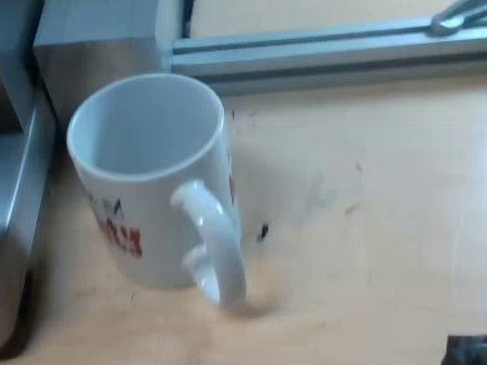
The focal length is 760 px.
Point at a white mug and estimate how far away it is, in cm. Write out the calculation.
Position in the image: (147, 138)
Opposite edges: (138, 77), (168, 287)
Apparent size = √((168 - 138)² + (287 - 77)²) = 212 px
Real size ≈ 11.7 cm
Depth = focal length × real size / apparent size = 760 × 11.7 / 212 = 41.9 cm
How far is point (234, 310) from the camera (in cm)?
42.4
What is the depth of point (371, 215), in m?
0.46
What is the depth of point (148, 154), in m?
0.45
